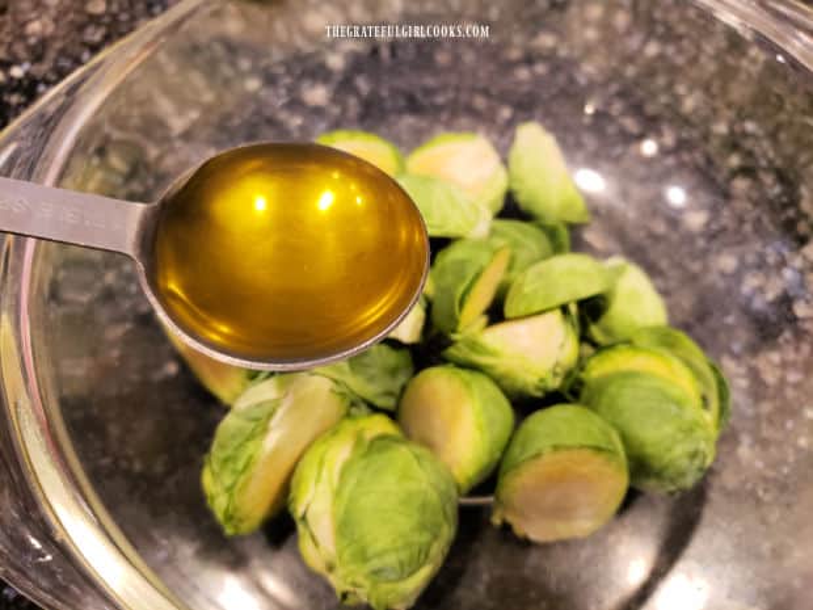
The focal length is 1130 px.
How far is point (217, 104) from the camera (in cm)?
26.6
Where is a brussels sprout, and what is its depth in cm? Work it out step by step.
Pixel: (265, 446)
Edges: (217, 517), (315, 375)
Span in pixels = √((315 − 217)² + (517 − 375)²) = 173 px
Actual span ≈ 3.3 cm
Depth = focal length × actual span / span in pixels = 1130 × 3.3 / 173 = 21.6 cm
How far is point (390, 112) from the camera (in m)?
0.282
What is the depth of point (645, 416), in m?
0.220
